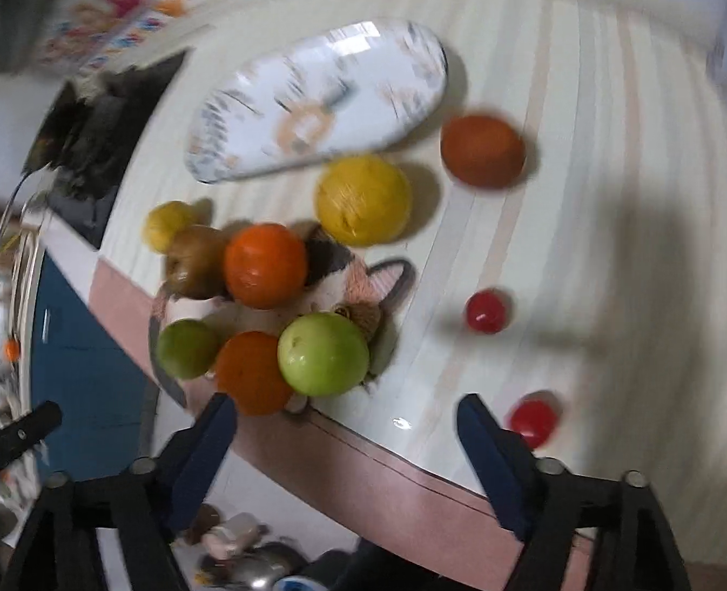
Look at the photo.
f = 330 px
which nearer the plate near (315, 109) vs the counter near (590, 201): the counter
depth to the spot at pixel (439, 441): 8.1 inches
range to the spot at pixel (178, 126): 14.7 inches
camera range to the spot at pixel (302, 409): 9.7 inches
the counter near (590, 201) to the spot at pixel (412, 55) dist: 7.3 inches
camera-to-spot at pixel (412, 55) distance: 9.2 inches
front-most of the spot at pixel (275, 135), the spot at pixel (193, 440): the spot at pixel (193, 440)
